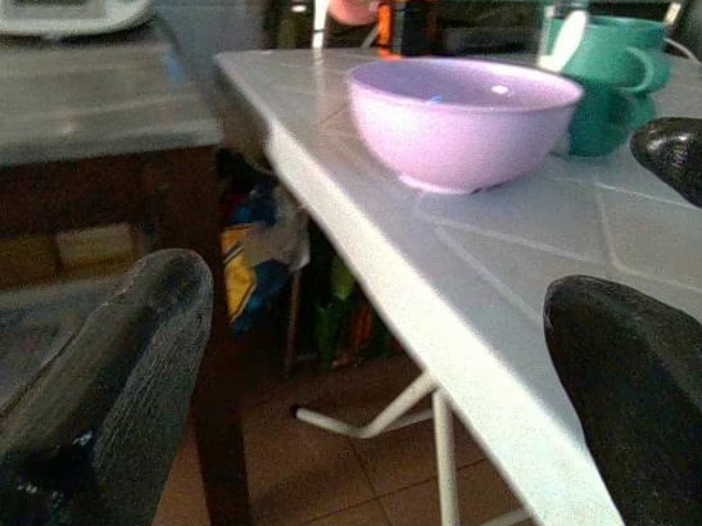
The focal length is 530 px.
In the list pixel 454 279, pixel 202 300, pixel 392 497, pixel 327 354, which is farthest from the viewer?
pixel 327 354

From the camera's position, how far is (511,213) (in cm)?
30.6

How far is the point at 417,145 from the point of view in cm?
28.7

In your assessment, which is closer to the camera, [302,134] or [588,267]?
[588,267]

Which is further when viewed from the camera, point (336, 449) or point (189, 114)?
point (336, 449)

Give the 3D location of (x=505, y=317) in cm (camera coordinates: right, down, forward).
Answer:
(6.5, 2.3, 22.1)

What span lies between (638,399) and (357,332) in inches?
38.87

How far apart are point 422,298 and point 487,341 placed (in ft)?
0.148

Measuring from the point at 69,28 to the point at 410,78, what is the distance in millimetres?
524

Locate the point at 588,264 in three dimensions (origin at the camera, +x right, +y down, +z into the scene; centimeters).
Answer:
(11.8, 0.1, 26.0)

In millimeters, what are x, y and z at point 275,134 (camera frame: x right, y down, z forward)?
(-66, -113, 450)

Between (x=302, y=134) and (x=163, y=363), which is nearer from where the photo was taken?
(x=163, y=363)

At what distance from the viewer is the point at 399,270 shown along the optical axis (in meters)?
0.264

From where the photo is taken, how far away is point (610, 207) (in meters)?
0.320

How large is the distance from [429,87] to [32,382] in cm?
35.9

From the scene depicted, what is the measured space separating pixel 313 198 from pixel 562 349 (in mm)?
295

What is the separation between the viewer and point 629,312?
7.8cm

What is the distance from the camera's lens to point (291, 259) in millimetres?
843

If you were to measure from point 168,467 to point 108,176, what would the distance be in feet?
1.358

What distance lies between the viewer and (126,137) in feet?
1.336

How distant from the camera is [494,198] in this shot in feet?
1.065

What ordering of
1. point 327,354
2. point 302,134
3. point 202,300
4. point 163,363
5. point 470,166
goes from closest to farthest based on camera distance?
point 163,363
point 202,300
point 470,166
point 302,134
point 327,354

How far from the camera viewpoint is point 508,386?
0.194m
